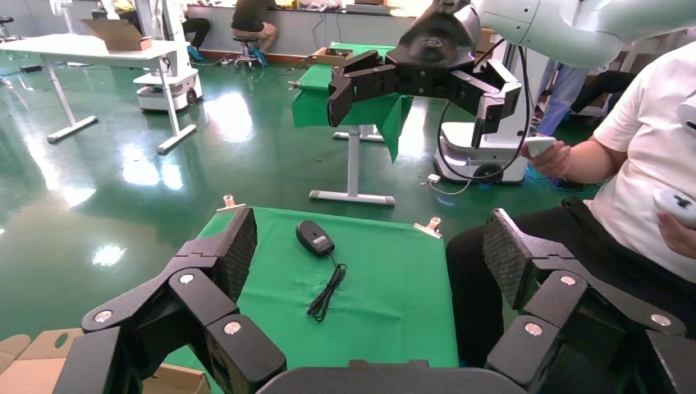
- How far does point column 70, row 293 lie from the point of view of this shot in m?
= 1.7
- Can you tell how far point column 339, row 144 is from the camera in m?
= 2.9
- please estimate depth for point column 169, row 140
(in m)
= 2.8
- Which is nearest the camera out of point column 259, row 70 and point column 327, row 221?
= point column 327, row 221
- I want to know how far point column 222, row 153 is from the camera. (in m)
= 2.8
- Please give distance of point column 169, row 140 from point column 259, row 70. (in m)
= 2.2
